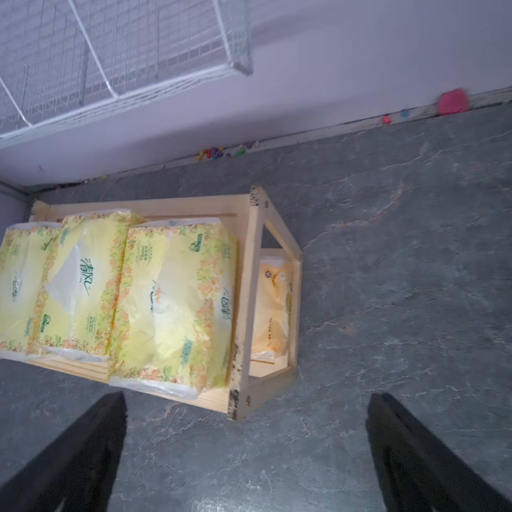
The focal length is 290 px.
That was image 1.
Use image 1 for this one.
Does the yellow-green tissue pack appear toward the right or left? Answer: left
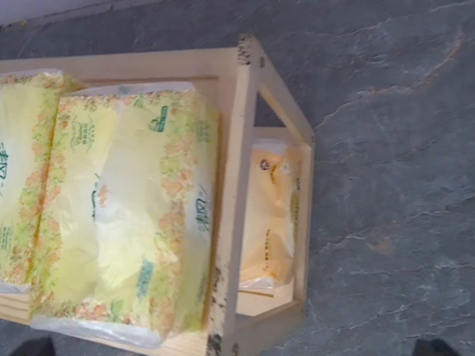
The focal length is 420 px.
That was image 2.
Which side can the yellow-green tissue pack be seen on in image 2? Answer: left
